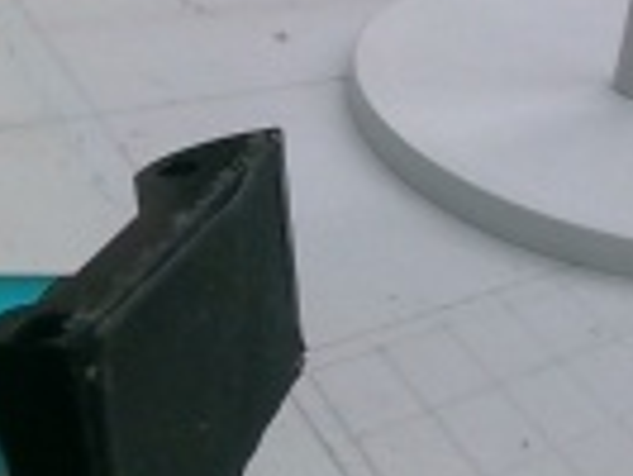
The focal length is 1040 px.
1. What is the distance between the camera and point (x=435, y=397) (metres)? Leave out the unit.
0.257
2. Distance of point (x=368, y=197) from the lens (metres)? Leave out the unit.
0.325
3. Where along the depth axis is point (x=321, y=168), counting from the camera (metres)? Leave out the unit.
0.338
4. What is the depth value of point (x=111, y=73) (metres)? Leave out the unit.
0.380
